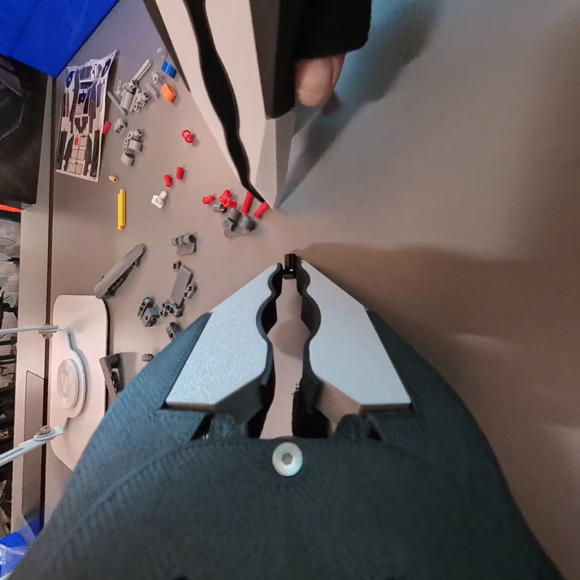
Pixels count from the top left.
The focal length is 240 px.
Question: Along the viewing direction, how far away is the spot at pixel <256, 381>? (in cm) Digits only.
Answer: 6.9

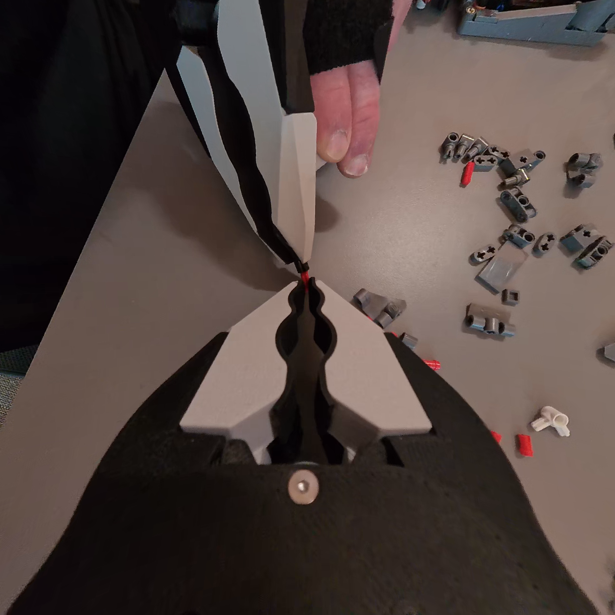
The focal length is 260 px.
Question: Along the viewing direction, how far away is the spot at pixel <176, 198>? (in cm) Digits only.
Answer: 16.8

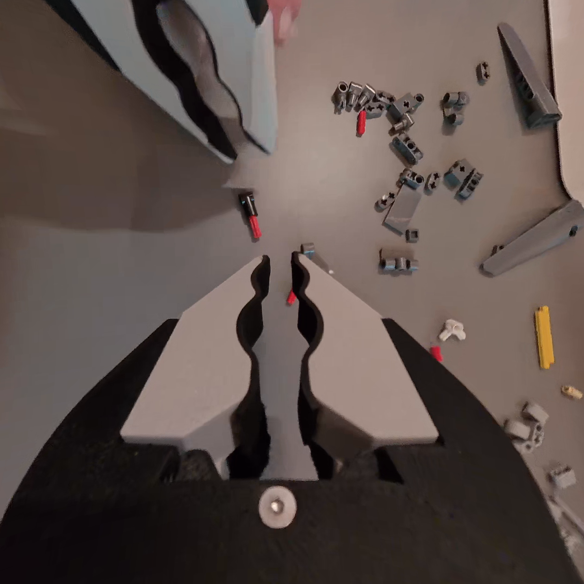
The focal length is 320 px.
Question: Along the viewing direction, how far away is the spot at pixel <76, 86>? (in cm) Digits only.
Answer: 18.0

